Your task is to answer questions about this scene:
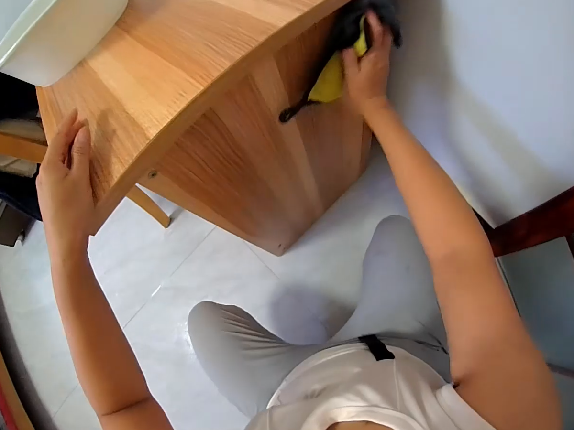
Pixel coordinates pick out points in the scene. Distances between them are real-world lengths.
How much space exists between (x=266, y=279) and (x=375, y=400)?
719 millimetres

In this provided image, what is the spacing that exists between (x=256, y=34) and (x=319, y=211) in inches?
27.35

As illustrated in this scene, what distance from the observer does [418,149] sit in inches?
13.83

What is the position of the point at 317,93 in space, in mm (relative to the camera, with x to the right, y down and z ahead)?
(42, -167, 380)

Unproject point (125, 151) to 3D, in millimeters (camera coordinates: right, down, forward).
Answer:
(-159, -64, 254)

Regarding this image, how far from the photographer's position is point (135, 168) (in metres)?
0.26

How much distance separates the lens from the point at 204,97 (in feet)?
0.87

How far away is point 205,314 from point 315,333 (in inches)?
14.94

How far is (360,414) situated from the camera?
0.811 feet

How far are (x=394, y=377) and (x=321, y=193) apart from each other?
22.55 inches

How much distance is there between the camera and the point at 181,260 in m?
1.04

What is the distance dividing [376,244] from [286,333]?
17.01 inches

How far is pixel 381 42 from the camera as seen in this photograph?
0.33 meters

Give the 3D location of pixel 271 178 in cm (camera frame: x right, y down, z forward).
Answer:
(-2.8, -6.6, 53.1)

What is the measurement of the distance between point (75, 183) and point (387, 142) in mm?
376

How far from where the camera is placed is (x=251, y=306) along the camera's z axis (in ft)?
3.06

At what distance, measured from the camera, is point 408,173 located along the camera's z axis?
1.197 ft

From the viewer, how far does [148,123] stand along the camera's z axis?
0.26 meters
